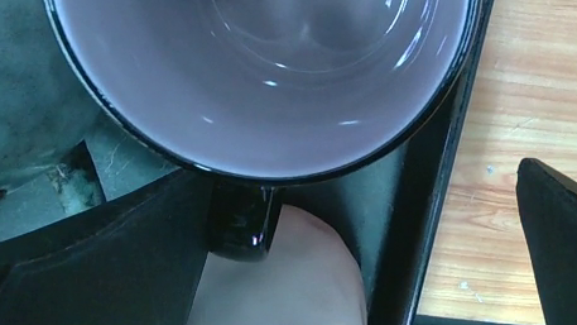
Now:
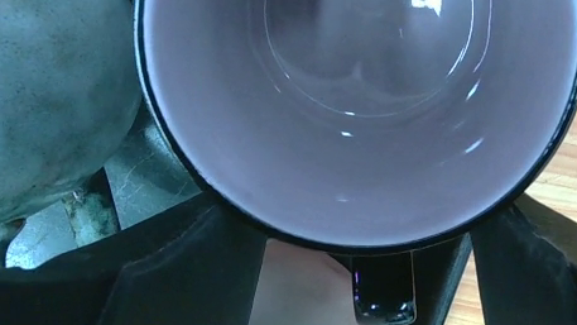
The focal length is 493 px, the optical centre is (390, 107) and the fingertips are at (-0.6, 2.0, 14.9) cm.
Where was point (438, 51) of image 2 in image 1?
[380, 1]
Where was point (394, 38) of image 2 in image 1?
out of view
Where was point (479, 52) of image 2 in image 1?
[421, 0]
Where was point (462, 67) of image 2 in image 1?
[406, 16]
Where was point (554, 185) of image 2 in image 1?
[527, 128]
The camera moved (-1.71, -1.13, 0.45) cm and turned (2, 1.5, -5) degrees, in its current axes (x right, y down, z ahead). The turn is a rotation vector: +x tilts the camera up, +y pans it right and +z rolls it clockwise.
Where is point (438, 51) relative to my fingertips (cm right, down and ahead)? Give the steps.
In image 1: (380, 1)
Lens distortion: small
Without the rotation = (380, 1) rotated by (-2, -1.5, 5) degrees = (376, 18)
Disparity in x = 376 - 438 = -62 px
Pixels from centre = 376 - 390 = -14 px
Depth = (focal length * move right - pixels from centre * move ahead) / disparity = (493 * (-1.71) - (-14) * 0.45) / (-62) = (-843.03 - (-6.3)) / (-62) = -836.73 / (-62) = 13.5 cm
Right of the camera = (x - centre x) * depth / focal length = (438 - 390) * 13.5 / 493 = 1.3 cm
Down from the camera = (y - centre y) * depth / focal length = (51 - 107) * 13.5 / 493 = -1.5 cm
From the fingertips = (right, down, depth) - fingertips = (1.3, -1.5, 13.5) - (-0.6, 2.0, 14.9) = (1.9, -3.5, -1.4) cm
Between the fingers? no
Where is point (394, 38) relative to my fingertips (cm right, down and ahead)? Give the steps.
In image 1: out of view, so can't triangulate
Estimated depth: about 14.5 cm
Right of the camera = (x - centre x) * depth / focal length = (394 - 390) * 14.5 / 493 = 0.1 cm
Down from the camera = (y - centre y) * depth / focal length = (38 - 107) * 14.5 / 493 = -2.0 cm
From the fingertips = (right, down, depth) - fingertips = (0.1, -2.0, 14.5) - (-0.6, 2.0, 14.9) = (0.7, -4.0, -0.4) cm
Between the fingers? no
